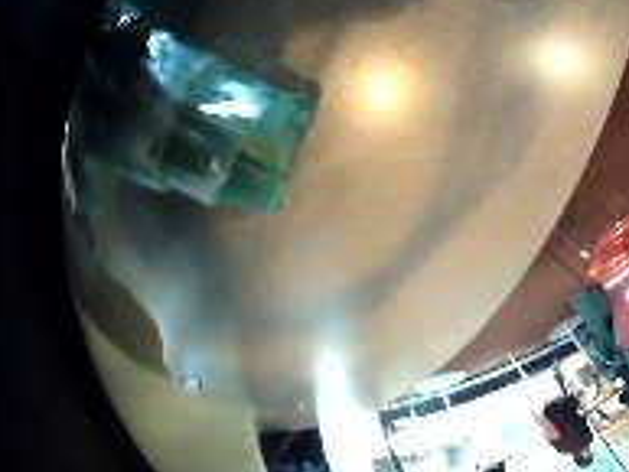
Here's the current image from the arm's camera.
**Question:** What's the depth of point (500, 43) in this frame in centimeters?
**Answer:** Looks like 3.8 cm.

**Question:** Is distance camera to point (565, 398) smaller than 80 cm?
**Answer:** nope

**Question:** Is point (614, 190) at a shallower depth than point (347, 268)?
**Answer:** nope

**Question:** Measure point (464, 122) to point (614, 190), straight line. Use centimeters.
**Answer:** Somewhere around 159.4 cm.

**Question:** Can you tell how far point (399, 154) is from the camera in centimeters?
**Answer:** Close to 6.5 cm.

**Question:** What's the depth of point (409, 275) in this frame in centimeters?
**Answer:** The camera is 9.7 cm from point (409, 275).

